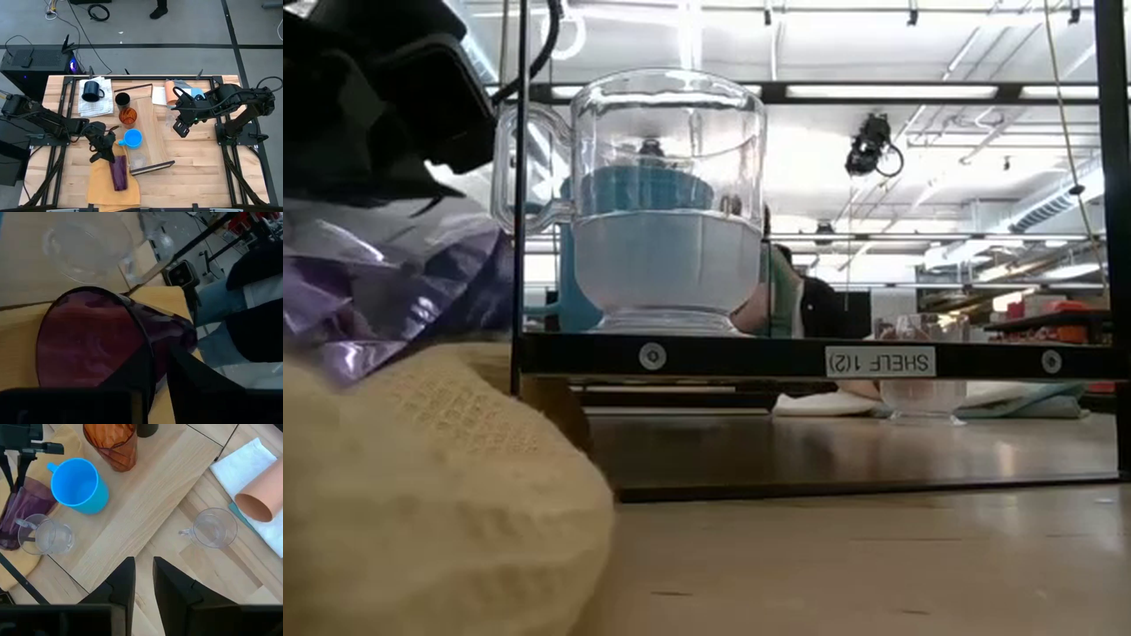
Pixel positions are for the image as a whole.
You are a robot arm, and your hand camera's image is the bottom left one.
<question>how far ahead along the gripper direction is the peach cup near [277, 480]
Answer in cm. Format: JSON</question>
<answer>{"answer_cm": 24.7}</answer>
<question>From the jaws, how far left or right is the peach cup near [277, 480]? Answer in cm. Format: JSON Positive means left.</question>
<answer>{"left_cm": -25.1}</answer>
